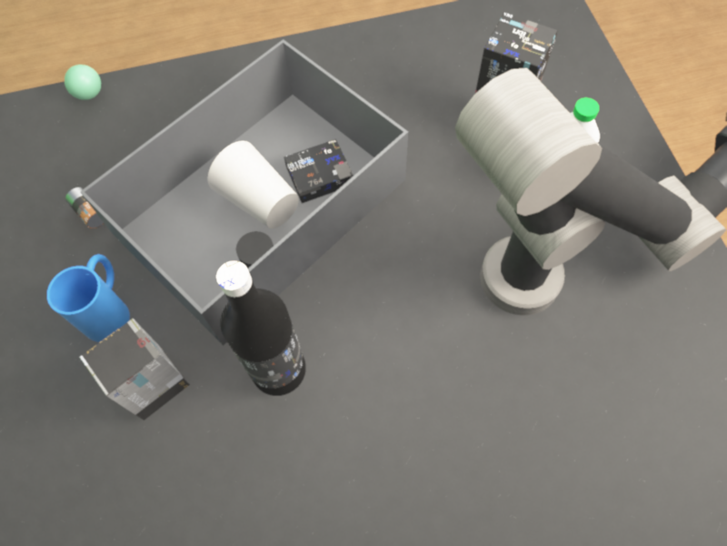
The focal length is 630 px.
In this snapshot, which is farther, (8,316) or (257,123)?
(257,123)

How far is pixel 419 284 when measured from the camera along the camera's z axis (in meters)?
0.922

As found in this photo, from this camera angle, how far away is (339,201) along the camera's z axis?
870 millimetres

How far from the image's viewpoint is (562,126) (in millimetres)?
514

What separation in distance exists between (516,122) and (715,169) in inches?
18.41

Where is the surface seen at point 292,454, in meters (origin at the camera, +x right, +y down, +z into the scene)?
(-0.093, 0.236, 0.821)

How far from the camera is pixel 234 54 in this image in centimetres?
112.4

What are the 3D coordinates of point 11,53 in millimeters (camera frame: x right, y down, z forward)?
(-1213, -756, 2175)

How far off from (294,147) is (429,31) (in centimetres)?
34.3

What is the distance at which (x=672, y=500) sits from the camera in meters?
0.786

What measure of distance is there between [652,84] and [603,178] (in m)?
1.686

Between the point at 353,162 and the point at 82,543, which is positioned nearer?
the point at 82,543

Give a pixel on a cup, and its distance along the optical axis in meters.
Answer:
(253, 185), 0.904 meters

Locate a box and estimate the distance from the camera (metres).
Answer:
(134, 370), 0.739 metres

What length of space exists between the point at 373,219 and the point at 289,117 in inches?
9.48

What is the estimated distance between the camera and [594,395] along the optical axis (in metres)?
0.845

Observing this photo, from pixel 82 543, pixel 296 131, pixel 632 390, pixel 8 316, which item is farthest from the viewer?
pixel 296 131

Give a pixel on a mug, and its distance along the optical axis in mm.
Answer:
(81, 292), 878 mm

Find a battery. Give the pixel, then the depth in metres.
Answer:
(83,208), 0.954 metres

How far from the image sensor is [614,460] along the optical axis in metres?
0.809

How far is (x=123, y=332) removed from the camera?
0.760m
